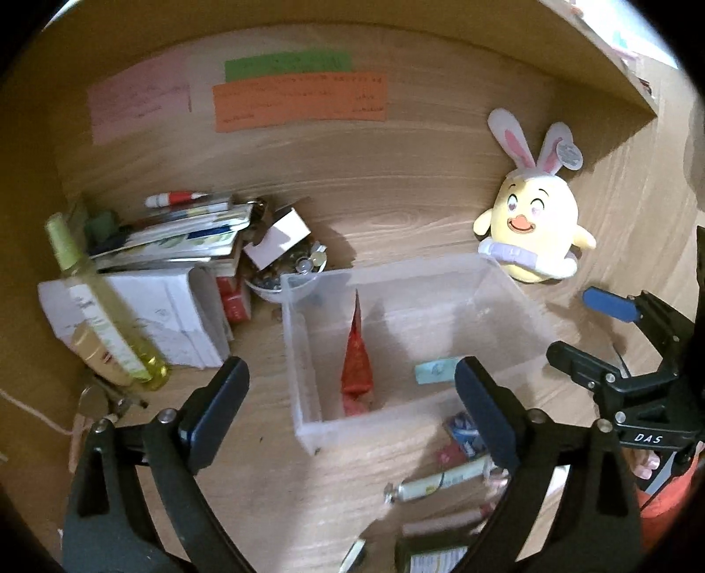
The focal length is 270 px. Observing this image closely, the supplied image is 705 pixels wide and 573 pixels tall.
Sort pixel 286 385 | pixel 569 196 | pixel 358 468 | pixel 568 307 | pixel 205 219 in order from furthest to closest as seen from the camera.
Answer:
pixel 568 307
pixel 569 196
pixel 286 385
pixel 205 219
pixel 358 468

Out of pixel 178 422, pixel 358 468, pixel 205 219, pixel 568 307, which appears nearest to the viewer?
pixel 178 422

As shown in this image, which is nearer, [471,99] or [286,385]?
[286,385]

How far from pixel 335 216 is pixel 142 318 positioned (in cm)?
27.9

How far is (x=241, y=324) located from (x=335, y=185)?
218 millimetres

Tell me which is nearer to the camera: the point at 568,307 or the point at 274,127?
the point at 274,127

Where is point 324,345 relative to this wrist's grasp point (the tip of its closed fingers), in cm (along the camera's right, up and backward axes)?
(-3.1, -3.4, -17.1)

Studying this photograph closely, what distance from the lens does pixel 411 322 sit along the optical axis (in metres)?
0.33

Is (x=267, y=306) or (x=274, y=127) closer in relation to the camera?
(x=274, y=127)

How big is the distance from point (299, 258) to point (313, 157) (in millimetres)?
129

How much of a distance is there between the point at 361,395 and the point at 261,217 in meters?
0.20

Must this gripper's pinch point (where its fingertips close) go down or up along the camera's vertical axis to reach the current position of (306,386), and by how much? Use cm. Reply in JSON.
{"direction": "down", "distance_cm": 4.8}

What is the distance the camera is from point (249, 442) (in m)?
0.21

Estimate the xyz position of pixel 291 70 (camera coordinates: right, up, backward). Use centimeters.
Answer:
(-6.8, 24.2, -22.9)

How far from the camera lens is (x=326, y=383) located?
26.5cm

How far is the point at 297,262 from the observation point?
31.7 cm

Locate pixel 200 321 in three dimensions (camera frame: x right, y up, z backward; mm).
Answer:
(-135, -33, -214)

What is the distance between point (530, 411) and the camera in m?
0.07

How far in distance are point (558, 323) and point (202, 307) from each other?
464mm

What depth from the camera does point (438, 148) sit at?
34.1cm

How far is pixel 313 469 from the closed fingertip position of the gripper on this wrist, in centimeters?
14.8

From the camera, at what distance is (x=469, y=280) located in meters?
0.34

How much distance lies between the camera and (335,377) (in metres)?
0.27

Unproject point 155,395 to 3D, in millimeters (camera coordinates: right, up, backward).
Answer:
(-224, -127, -231)

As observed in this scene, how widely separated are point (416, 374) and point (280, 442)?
150 mm

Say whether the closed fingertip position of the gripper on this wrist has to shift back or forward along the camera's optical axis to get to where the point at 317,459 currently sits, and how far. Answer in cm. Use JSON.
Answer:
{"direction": "forward", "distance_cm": 7.4}

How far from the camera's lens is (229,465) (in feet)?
0.62
